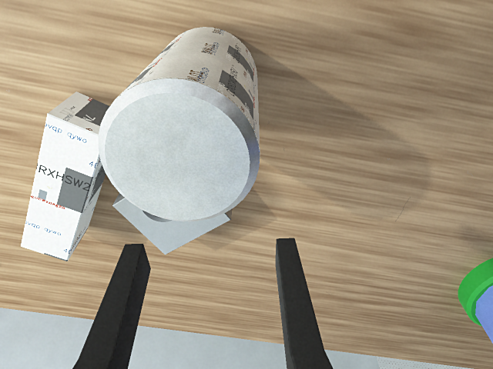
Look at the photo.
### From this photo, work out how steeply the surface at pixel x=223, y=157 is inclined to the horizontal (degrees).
0

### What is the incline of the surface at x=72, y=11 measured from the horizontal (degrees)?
0

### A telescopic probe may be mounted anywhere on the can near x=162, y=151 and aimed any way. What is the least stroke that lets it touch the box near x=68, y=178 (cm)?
3.5

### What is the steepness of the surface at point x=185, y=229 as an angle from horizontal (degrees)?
0

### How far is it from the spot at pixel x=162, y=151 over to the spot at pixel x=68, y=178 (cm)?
13.3

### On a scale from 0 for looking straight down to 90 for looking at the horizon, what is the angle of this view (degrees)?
32

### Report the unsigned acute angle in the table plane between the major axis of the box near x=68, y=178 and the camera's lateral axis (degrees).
64

